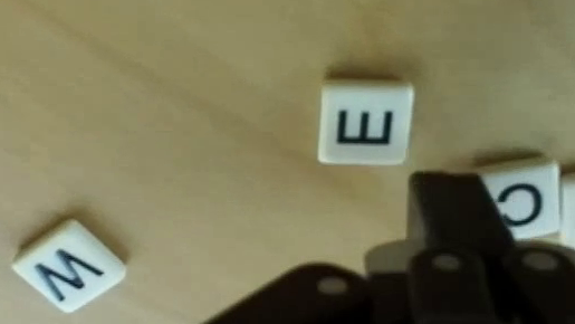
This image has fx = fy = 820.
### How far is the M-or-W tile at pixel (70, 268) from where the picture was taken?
184 millimetres.

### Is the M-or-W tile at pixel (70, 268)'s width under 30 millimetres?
Yes.

